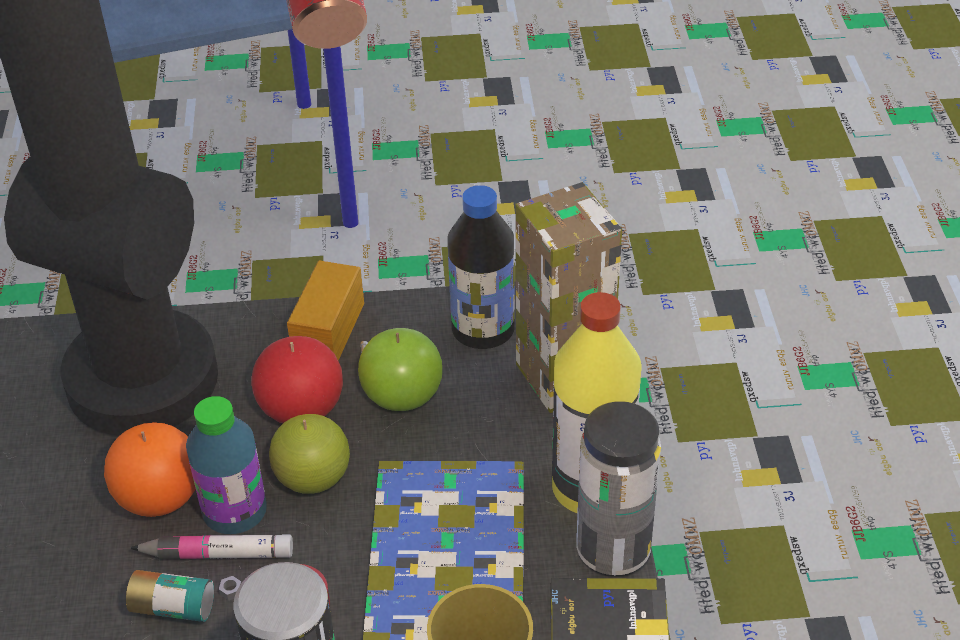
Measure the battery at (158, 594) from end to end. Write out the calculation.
Physical span ≈ 6.6 cm
Opposite edges: (127, 590), (212, 601)
Span in pixels = √((212 - 127)² + (601 - 590)²) = 86 px
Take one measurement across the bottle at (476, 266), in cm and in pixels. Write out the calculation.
Physical span ≈ 5.7 cm
Opposite edges: (449, 267), (513, 266)
Span in pixels = √((513 - 449)² + (267 - 266)²) = 64 px
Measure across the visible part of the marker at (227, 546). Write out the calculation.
Physical span ≈ 13.3 cm
Opposite edges: (131, 548), (292, 546)
Span in pixels = √((292 - 131)² + (548 - 546)²) = 161 px
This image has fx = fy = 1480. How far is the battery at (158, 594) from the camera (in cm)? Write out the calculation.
Depth = focal length × physical span / span in pixels = 1480 × 6.6 / 86 = 113.6 cm
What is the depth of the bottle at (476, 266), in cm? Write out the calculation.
Depth = focal length × physical span / span in pixels = 1480 × 5.7 / 64 = 131.8 cm
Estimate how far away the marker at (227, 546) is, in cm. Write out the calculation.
Depth = focal length × physical span / span in pixels = 1480 × 13.3 / 161 = 122.3 cm
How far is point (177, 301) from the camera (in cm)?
252.7
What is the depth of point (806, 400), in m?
2.333
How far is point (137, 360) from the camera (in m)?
1.286
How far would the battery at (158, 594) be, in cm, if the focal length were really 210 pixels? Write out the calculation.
Depth = focal length × physical span / span in pixels = 210 × 6.6 / 86 = 16.1 cm
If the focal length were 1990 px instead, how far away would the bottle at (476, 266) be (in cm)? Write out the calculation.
Depth = focal length × physical span / span in pixels = 1990 × 5.7 / 64 = 177.2 cm
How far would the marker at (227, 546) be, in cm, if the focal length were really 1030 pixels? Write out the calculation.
Depth = focal length × physical span / span in pixels = 1030 × 13.3 / 161 = 85.1 cm
